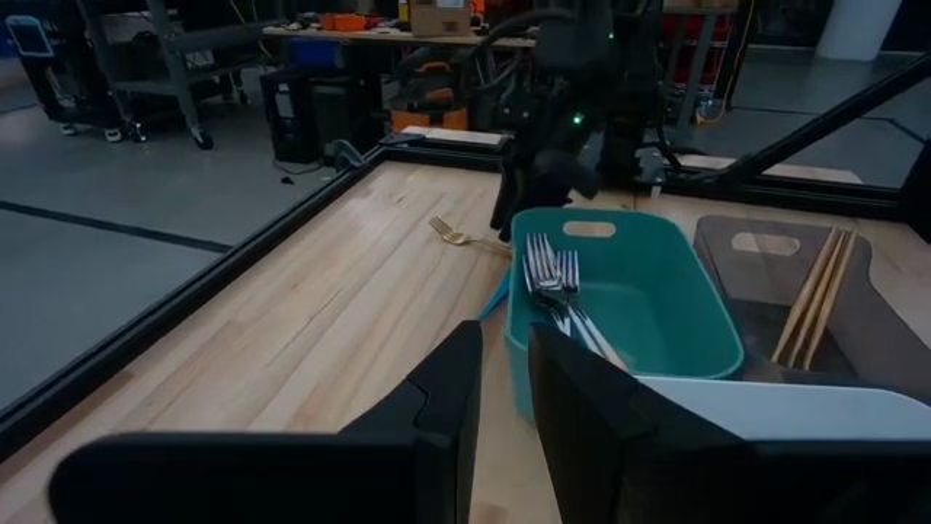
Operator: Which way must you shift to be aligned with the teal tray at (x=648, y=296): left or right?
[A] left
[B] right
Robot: B
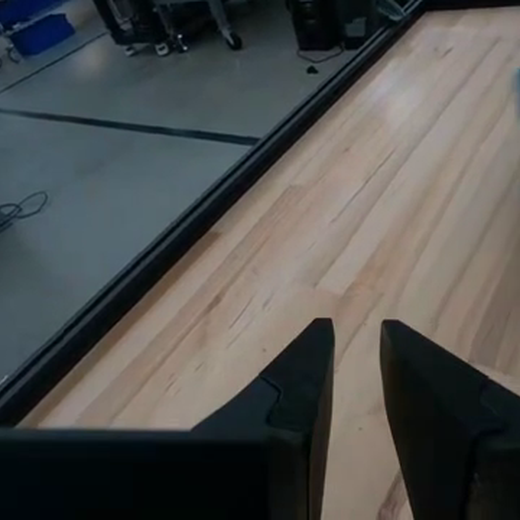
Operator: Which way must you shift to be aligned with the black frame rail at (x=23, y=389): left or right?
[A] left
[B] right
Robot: A
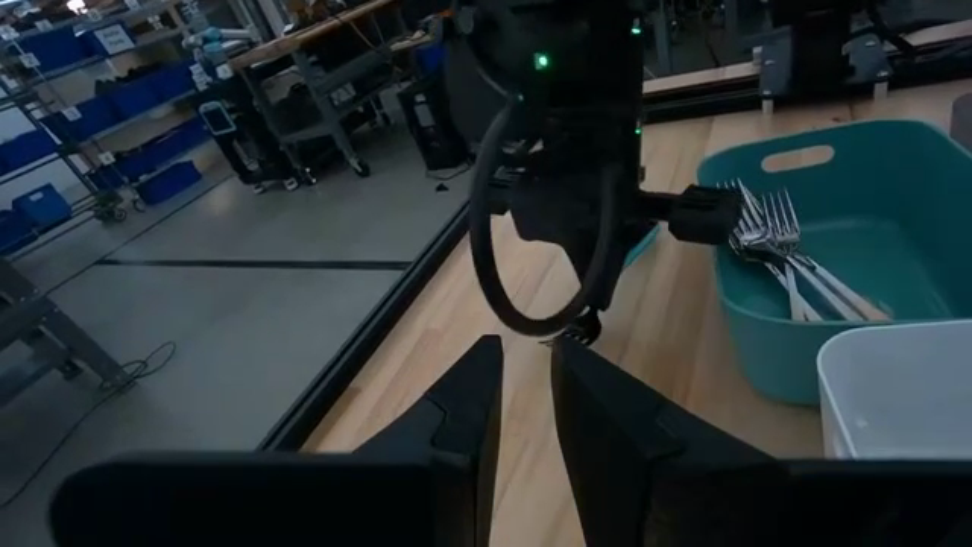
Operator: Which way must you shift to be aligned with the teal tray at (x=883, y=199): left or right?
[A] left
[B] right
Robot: B
